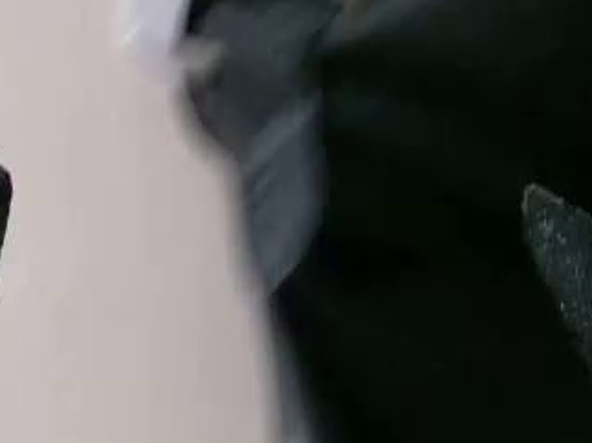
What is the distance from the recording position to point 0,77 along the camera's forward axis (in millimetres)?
246

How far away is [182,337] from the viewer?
0.252m

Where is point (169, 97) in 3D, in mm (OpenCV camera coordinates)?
(-47, -35, 216)

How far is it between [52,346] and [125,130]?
0.364ft

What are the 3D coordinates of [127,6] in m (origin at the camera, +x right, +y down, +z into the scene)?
(-0.062, -0.060, 0.210)

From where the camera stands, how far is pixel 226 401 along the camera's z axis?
25.3 centimetres

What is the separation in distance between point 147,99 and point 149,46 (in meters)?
0.016

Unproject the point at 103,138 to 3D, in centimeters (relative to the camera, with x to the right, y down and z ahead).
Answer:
(-7.9, -2.6, 23.4)

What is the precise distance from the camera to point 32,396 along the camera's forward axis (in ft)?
1.010

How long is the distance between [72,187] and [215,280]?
0.240 ft

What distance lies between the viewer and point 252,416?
250 mm

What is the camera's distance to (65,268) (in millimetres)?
266

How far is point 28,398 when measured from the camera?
30.9cm

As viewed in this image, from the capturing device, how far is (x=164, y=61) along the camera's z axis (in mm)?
211

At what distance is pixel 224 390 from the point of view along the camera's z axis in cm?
25.2
